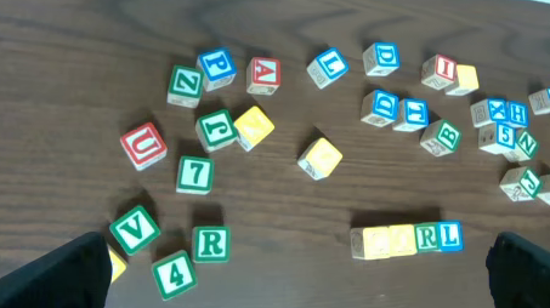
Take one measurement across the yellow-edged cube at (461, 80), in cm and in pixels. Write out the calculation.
Actual size ≈ 3.8 cm
Edges: (461, 64), (461, 95)
Apparent size = 95 - 64 = 31 px
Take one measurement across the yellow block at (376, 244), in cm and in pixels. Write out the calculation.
Actual size ≈ 3.0 cm
Edges: (376, 227), (376, 258)
Apparent size = 258 - 227 = 31 px
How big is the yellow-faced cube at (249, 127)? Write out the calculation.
Actual size ≈ 3.6 cm
Edges: (237, 139), (265, 115)
Apparent size = √((265 - 237)² + (139 - 115)²) = 37 px
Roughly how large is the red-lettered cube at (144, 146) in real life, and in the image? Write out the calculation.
Actual size ≈ 3.4 cm
Edges: (135, 130), (154, 162)
Apparent size = √((154 - 135)² + (162 - 130)²) = 37 px
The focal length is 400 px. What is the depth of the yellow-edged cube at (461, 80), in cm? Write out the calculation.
Depth = focal length · actual size / apparent size = 400 · 3.8 / 31 = 49.0 cm
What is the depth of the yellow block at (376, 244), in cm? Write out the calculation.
Depth = focal length · actual size / apparent size = 400 · 3.0 / 31 = 38.7 cm
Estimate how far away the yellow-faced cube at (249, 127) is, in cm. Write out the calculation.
Depth = focal length · actual size / apparent size = 400 · 3.6 / 37 = 38.9 cm
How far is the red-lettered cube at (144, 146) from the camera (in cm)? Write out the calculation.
Depth = focal length · actual size / apparent size = 400 · 3.4 / 37 = 36.8 cm
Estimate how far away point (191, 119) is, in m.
0.40
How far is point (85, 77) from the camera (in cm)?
37.8
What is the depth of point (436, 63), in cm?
48.6
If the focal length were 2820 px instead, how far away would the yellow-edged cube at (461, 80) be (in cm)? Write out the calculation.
Depth = focal length · actual size / apparent size = 2820 · 3.8 / 31 = 345.7 cm
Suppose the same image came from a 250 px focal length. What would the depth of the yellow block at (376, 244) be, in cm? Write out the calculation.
Depth = focal length · actual size / apparent size = 250 · 3.0 / 31 = 24.2 cm
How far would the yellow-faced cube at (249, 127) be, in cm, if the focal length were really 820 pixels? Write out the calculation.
Depth = focal length · actual size / apparent size = 820 · 3.6 / 37 = 79.8 cm
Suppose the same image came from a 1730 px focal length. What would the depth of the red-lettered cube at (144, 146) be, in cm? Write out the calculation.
Depth = focal length · actual size / apparent size = 1730 · 3.4 / 37 = 159.0 cm
